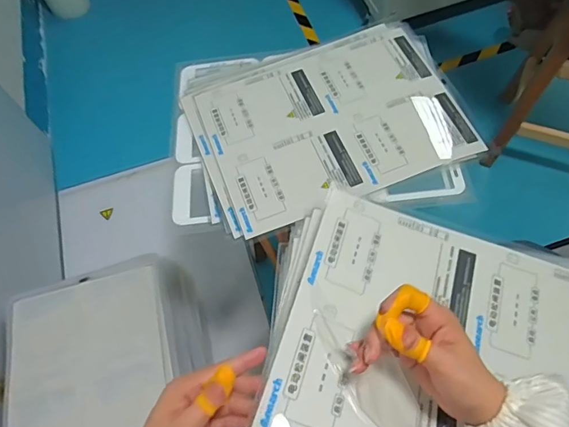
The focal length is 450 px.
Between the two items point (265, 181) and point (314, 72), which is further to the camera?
point (314, 72)

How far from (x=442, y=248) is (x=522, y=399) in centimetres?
19.1

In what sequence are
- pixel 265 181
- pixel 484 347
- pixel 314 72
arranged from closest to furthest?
pixel 484 347 → pixel 265 181 → pixel 314 72

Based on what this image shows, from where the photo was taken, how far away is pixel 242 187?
0.649 meters

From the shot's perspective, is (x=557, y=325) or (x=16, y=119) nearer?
(x=557, y=325)

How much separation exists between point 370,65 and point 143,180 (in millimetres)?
890

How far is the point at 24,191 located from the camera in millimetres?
1287

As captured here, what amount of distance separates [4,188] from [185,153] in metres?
0.733

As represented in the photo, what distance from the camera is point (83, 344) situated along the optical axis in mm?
887

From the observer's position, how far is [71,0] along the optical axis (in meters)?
1.869

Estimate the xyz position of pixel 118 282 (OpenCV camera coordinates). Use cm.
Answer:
(-33.3, 13.8, 93.2)

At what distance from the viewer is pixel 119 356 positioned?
87.5 centimetres

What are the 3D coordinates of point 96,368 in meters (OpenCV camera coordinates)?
(-0.349, 0.287, 0.869)

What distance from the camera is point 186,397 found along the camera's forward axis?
1.249ft

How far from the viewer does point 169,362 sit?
2.847ft

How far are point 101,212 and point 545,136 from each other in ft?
4.294

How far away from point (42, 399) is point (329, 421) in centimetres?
68.8

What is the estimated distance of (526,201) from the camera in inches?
55.25

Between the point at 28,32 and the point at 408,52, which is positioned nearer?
the point at 408,52

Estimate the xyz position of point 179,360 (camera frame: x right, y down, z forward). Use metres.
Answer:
(-0.201, 0.283, 0.888)

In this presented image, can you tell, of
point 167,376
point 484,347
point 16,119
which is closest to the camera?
point 484,347

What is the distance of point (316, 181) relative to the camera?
636mm

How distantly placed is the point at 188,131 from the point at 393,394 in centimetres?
48.5
